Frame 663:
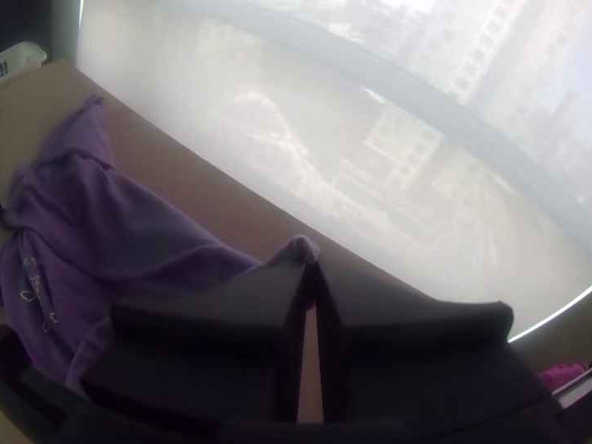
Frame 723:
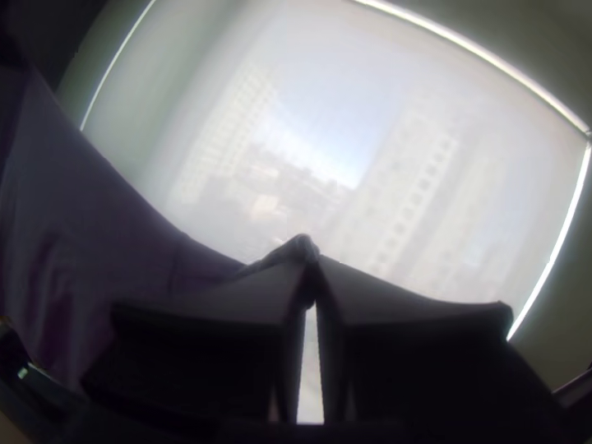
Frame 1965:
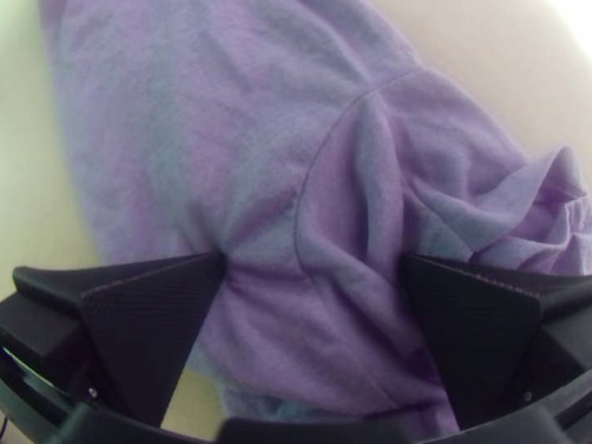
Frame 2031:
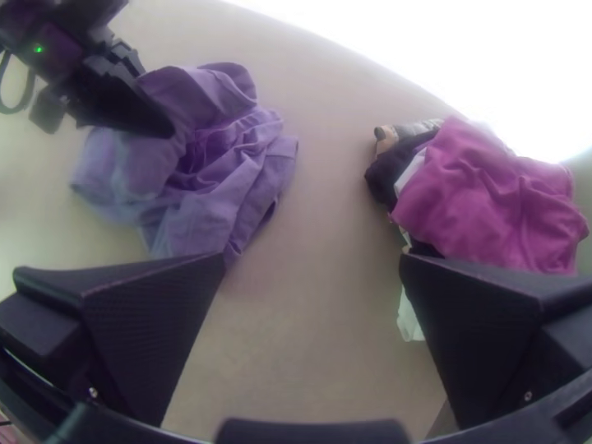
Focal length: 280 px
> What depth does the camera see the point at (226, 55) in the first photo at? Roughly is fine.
Approximately 52 cm.
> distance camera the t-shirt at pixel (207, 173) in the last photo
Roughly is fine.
Roughly 30 cm.
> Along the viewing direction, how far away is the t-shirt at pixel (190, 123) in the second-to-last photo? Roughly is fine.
Close to 9 cm.
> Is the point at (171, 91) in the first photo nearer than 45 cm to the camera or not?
No
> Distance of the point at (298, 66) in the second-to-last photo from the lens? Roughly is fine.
Maybe 9 cm.
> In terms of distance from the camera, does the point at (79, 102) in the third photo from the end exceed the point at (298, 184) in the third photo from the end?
Yes
